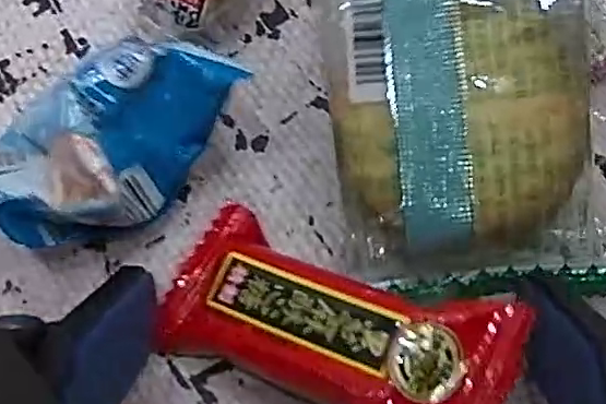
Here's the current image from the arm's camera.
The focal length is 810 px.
If the blue packet located at 107,151 started tipping sideways toward the cracker pack, which side of the blue packet located at 107,151, right or left as the camera sees it, would need a brace?
Answer: right
If a banner gradually covered the image from the bottom up, which of the red snack packet located at 347,347 or the cracker pack would be hidden first?
Answer: the red snack packet
Mirror this picture across its vertical midline: is the cracker pack now right or left of centre?
Answer: left
Would nudging the blue packet located at 107,151 leftward in the camera's view give it more room from the red snack packet located at 347,347?
Answer: yes
